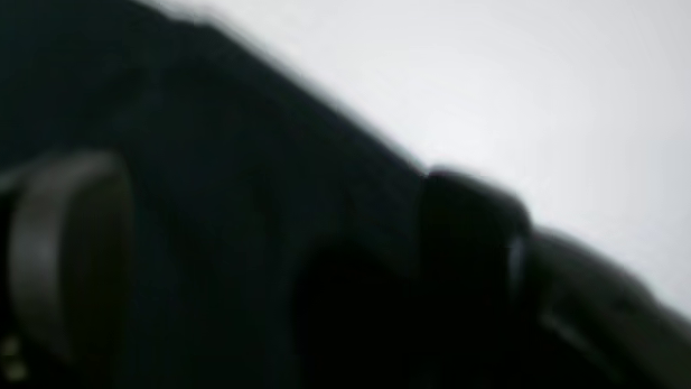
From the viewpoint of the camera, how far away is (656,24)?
15.2 centimetres

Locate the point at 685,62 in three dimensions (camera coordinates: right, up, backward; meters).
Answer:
(0.073, 0.028, -0.148)

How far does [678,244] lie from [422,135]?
6.4cm

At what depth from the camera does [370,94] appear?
0.176m

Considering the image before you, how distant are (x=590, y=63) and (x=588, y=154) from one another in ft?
0.072

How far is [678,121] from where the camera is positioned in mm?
147

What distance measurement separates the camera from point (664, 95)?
0.148m

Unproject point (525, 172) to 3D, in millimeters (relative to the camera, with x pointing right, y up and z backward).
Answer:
(43, 5, -158)

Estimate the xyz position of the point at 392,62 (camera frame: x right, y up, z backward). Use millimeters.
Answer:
(12, 36, -178)

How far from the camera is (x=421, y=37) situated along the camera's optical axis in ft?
0.577

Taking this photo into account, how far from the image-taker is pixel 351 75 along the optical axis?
0.589ft

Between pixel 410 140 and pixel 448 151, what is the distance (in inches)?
0.41

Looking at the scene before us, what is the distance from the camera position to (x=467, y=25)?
171mm

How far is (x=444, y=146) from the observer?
167mm

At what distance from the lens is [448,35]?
173 mm
